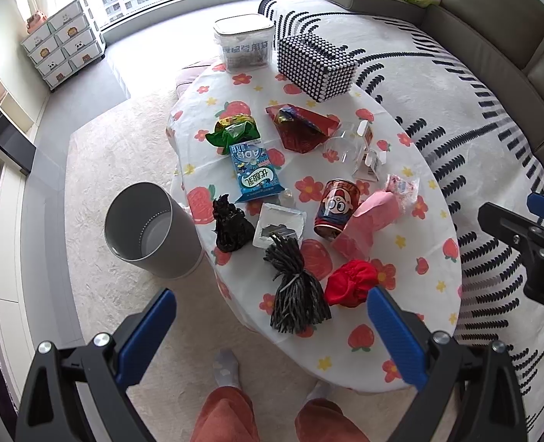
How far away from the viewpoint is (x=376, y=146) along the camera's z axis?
1.590ft

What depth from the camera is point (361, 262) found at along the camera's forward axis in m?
0.338

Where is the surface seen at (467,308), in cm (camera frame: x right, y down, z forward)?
(60.0, 26.6, 50.4)

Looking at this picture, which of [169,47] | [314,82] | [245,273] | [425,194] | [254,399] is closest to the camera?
[245,273]

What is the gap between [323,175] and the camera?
45.5 cm

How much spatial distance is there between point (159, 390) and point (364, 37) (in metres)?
1.495

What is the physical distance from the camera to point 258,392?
63.8 cm

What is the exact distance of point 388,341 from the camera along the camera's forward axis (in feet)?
0.278

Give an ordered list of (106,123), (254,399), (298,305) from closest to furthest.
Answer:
(298,305) → (254,399) → (106,123)

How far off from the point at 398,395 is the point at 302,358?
0.678 meters

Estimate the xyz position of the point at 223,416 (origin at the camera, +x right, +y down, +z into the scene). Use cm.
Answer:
(-10.7, 43.1, 38.2)

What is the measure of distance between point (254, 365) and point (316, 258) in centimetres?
51.2

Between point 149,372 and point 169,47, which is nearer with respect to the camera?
point 149,372

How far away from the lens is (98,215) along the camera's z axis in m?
0.842

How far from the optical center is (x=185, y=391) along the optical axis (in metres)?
0.629

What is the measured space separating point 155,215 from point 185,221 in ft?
0.708

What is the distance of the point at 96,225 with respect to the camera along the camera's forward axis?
2.713ft

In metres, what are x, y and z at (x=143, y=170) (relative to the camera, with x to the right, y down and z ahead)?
(-0.562, -0.221, 0.916)

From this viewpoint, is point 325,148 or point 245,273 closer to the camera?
point 245,273

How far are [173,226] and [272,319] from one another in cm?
34.7

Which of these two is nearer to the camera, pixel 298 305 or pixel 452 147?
pixel 298 305

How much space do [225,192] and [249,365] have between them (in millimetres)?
577

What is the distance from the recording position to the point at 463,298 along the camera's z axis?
20.28 inches
